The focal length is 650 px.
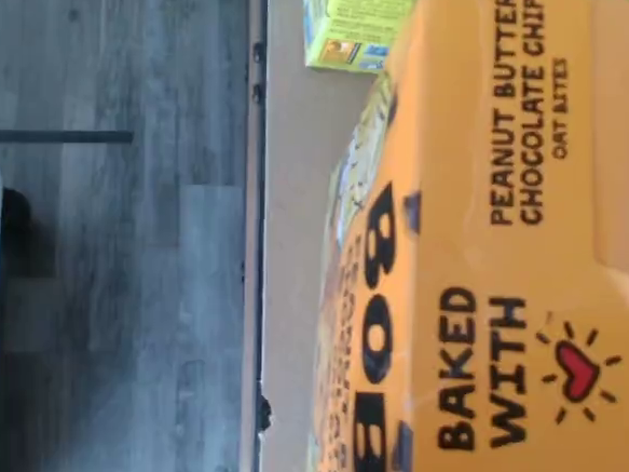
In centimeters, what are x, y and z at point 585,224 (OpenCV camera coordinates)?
(5.1, -0.2, 12.3)

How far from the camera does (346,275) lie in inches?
6.93

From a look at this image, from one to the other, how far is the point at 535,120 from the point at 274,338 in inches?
6.17

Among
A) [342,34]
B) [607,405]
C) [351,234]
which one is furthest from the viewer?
[342,34]

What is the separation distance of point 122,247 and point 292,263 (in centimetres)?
75.5

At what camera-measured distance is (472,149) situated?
12.3 centimetres

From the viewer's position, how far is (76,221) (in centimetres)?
96.8

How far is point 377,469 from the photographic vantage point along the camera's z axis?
0.425 ft

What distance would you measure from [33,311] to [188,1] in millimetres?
529

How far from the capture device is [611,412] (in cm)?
11.7

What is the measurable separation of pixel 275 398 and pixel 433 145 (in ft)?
0.518

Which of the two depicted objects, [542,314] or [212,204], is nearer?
[542,314]

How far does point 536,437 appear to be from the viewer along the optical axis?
4.54 inches

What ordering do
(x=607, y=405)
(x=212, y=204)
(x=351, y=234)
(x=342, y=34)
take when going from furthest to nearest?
(x=212, y=204)
(x=342, y=34)
(x=351, y=234)
(x=607, y=405)

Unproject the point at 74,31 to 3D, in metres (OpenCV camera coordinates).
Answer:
(-0.367, -0.312, 1.022)

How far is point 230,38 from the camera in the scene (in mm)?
1046

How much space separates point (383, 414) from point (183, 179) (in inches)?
35.50

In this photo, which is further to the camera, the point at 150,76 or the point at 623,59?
the point at 150,76

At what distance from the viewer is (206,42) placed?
1040mm

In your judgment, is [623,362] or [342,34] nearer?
[623,362]

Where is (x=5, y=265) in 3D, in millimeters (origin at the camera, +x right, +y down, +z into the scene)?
(-438, 42, 943)

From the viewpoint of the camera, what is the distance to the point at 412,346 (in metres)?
0.117

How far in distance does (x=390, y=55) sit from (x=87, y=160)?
0.910 meters
